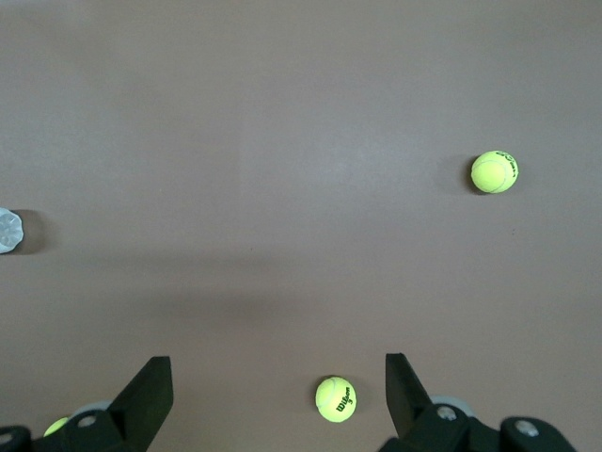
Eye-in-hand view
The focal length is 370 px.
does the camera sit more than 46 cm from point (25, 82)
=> Yes.
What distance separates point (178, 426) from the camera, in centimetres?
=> That's 64.9 cm.
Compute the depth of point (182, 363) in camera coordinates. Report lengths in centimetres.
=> I'd estimate 63.8 cm.
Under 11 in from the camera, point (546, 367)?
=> No.
